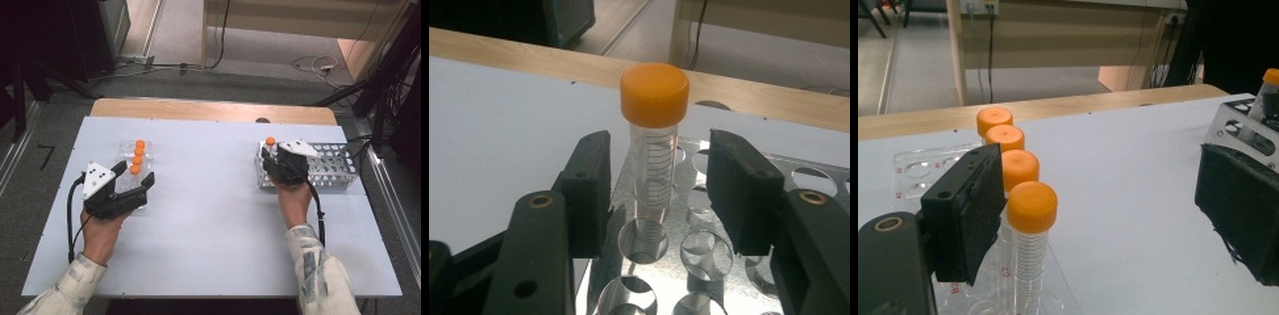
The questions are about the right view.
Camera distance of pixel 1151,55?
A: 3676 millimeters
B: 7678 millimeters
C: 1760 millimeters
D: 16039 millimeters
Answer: C
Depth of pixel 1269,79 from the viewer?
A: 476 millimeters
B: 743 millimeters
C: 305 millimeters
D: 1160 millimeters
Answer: C
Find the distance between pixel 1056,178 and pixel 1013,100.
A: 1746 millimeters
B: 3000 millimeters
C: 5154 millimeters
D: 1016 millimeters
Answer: A
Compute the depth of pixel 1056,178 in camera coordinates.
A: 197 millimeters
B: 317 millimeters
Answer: B
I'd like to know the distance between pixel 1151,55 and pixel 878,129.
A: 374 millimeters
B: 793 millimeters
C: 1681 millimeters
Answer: C
